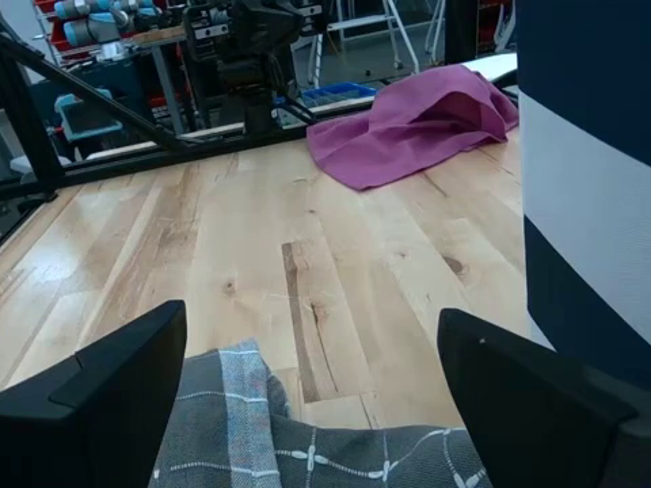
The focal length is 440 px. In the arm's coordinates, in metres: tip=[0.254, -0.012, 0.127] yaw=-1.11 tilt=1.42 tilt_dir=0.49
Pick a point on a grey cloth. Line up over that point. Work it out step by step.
Grey cloth: at (243, 434)
Going straight down, the gripper lands: below the picture
Error right in the picture ≈ -0.044 m
Error up in the picture ≈ 0.043 m
Picture right, in the arm's axes = (cos(yaw), sin(yaw)) = (cos(-1.11), sin(-1.11)) = (0.445, -0.896)
Picture up, in the arm's axes = (-sin(yaw), cos(yaw)) = (0.896, 0.445)
Move = error right · picture right + error up · picture up = -0.044 · (0.445, -0.896) + 0.043 · (0.896, 0.445) = (0.019, 0.059) m
New position = tip + move = (0.254, -0.012) + (0.019, 0.059) = (0.273, 0.047) m
Distance to move = √(0.019² + 0.059²) = 0.062 m
Already lined up (within 0.02 m)? 0.062 ≥ 0.02, so no
